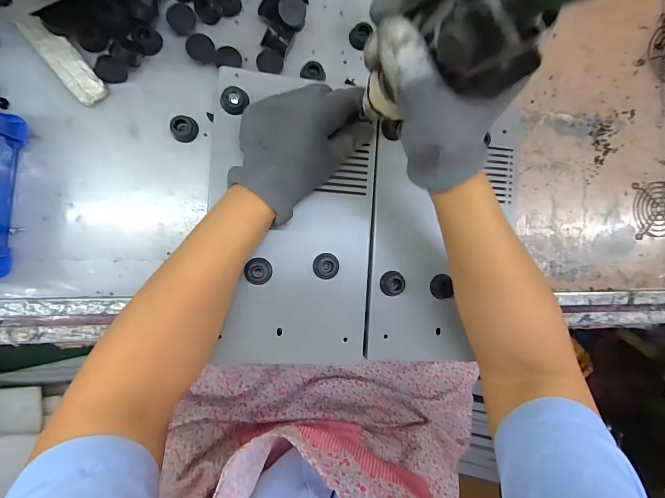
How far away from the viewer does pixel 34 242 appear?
0.326 m

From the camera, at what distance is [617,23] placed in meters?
0.393

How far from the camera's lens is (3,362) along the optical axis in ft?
2.452

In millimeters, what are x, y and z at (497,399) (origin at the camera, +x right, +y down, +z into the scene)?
(140, 129, 299)

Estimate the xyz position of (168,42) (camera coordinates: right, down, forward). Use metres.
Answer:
(-0.152, -0.192, 0.338)

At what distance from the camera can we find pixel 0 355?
29.32 inches

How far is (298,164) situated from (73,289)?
0.239 meters

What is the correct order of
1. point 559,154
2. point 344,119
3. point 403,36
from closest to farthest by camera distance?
1. point 403,36
2. point 344,119
3. point 559,154

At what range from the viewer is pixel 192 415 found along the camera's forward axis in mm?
425

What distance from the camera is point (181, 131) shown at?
13.18 inches

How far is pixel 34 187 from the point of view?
1.066ft

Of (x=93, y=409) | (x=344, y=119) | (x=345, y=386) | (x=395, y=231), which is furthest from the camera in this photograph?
(x=345, y=386)

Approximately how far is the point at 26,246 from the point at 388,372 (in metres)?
0.438

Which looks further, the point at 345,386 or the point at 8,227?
the point at 345,386

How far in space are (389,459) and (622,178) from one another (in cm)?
43.2

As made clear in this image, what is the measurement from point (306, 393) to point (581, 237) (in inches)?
15.06

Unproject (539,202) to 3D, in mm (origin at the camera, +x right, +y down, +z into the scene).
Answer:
(232, -52, 394)

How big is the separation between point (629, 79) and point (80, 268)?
612 mm

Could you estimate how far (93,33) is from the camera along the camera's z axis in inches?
12.69

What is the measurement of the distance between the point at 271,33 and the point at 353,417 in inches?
16.88

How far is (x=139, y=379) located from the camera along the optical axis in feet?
0.859

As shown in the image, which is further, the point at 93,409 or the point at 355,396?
the point at 355,396

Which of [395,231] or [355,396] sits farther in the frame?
[355,396]
